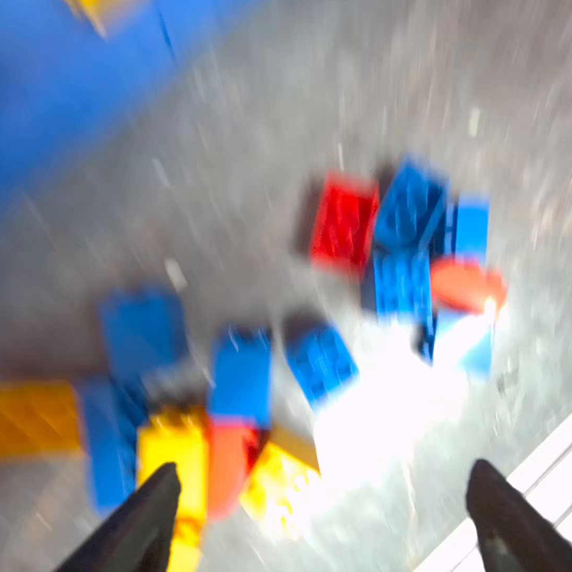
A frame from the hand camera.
Input: An instruction says 'move ___ from the blue brick @ 321,361 to reach the yellow lego @ 16,418' in the camera's view. Which word would make it wrong, left or right?
Output: Right.
Input: A person stands across from the camera looking straight at it. To that person, is the yellow lego @ 16,418 on the left or right side of the blue brick @ 321,361?
Output: Right.
